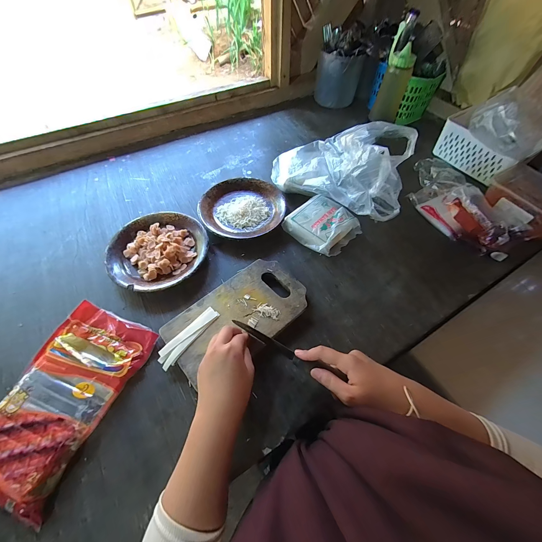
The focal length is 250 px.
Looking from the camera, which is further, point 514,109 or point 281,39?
point 281,39

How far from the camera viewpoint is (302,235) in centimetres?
51.0

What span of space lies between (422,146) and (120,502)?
1106 millimetres

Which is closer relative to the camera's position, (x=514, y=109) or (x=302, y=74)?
(x=514, y=109)

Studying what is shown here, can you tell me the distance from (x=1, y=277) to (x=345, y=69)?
978 mm

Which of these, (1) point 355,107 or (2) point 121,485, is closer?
(2) point 121,485

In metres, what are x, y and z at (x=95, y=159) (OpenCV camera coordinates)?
(-0.464, -0.293, 0.659)

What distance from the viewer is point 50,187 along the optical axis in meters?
0.608

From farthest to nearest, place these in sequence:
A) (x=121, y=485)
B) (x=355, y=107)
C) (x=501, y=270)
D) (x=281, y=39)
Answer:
1. (x=355, y=107)
2. (x=281, y=39)
3. (x=501, y=270)
4. (x=121, y=485)

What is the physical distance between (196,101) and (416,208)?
662mm

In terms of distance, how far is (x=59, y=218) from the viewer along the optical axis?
1.799 feet

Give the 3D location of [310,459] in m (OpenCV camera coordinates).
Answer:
(0.041, 0.194, 0.257)

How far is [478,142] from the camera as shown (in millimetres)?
592

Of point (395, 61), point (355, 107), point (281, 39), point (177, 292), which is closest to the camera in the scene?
point (177, 292)

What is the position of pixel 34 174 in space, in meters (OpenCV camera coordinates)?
(-0.596, -0.244, 0.630)

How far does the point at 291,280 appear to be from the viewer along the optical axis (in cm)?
45.6

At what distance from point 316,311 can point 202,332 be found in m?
0.197

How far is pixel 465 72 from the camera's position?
69.9 cm

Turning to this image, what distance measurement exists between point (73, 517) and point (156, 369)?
0.173 meters

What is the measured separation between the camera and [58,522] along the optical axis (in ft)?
0.948

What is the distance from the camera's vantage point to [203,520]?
255 mm

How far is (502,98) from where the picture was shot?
52.0 centimetres

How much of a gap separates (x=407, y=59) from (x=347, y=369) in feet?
2.503
